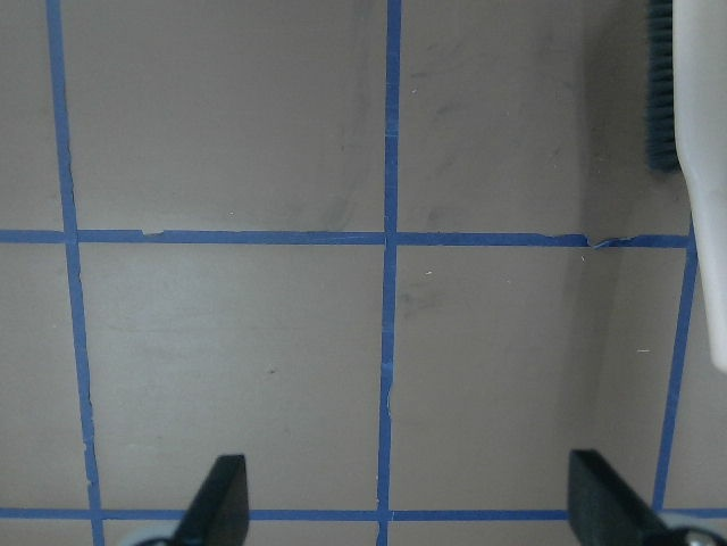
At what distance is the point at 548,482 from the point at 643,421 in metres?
0.095

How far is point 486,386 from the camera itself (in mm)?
431

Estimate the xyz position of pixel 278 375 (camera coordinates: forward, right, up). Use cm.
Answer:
(42.7, -7.4, -8.6)

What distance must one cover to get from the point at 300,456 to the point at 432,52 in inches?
13.23

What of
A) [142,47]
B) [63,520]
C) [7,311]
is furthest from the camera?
[63,520]

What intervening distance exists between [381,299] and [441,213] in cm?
8.2

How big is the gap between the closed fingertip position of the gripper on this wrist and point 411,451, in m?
0.298

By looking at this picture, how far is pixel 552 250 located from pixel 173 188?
29.5 centimetres

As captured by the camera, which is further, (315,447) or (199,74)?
(315,447)

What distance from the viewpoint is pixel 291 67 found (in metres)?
0.380

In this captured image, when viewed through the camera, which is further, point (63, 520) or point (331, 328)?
point (63, 520)

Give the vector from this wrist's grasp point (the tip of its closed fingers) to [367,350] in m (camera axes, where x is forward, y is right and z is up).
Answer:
(0.264, -0.013, -0.006)

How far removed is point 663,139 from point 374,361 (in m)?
0.277

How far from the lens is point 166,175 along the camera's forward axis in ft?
1.292

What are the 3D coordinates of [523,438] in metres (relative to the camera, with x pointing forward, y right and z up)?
(0.441, 0.128, -0.142)

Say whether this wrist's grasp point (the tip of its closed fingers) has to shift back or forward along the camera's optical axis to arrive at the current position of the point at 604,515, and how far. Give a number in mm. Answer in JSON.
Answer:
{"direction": "back", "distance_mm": 37}

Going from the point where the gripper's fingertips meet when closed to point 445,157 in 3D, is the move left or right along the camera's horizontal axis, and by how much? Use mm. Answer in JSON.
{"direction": "right", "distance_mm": 46}

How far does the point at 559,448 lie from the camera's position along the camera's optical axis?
0.443 metres

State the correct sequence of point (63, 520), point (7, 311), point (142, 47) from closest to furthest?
point (142, 47)
point (7, 311)
point (63, 520)

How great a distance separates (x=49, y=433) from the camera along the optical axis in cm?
43.4

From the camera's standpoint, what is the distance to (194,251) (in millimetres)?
406

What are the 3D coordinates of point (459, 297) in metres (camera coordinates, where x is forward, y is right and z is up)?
(0.416, 0.071, -0.022)

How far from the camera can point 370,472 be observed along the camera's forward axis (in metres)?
0.445

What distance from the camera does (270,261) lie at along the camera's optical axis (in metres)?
0.408

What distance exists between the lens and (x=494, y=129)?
0.391 m

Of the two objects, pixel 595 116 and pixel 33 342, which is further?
pixel 33 342

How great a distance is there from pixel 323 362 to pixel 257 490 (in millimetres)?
129
